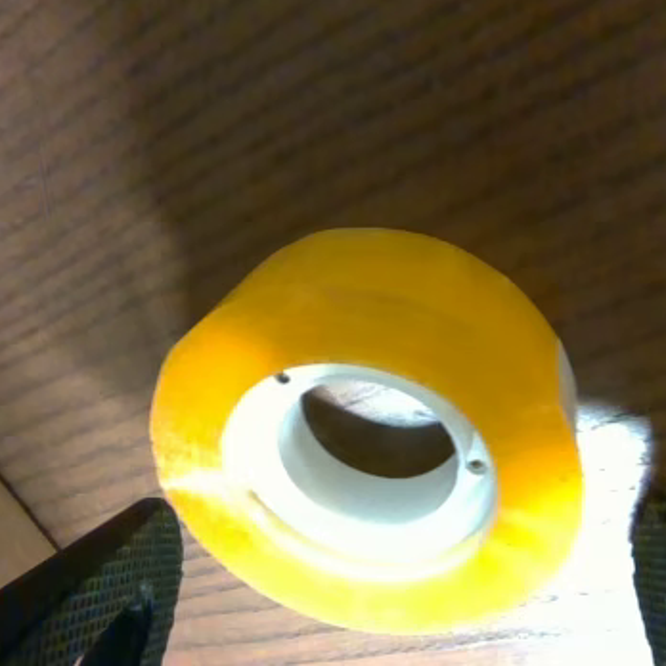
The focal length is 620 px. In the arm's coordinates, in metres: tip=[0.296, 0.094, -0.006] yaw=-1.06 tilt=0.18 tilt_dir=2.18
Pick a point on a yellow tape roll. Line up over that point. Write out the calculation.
Yellow tape roll: at (377, 427)
Going straight down, the gripper lands at: (398, 546)
Error right in the image ≈ -0.005 m
Error up in the image ≈ 0.015 m
Image right, in the arm's axes = (cos(yaw), sin(yaw)) = (cos(-1.06), sin(-1.06)) = (0.489, -0.872)
Image up, in the arm's axes = (-sin(yaw), cos(yaw)) = (0.872, 0.489)
Move = error right * image right + error up * image up = -0.005 * (0.489, -0.872) + 0.015 * (0.872, 0.489) = (0.011, 0.012) m
Goal = tip + move = (0.296, 0.094) + (0.011, 0.012) = (0.307, 0.106) m
Distance to move = sqrt(0.011^2 + 0.012^2) = 0.016 m
Lined up before moving (within 0.02 m)? 0.016 < 0.02, so yes
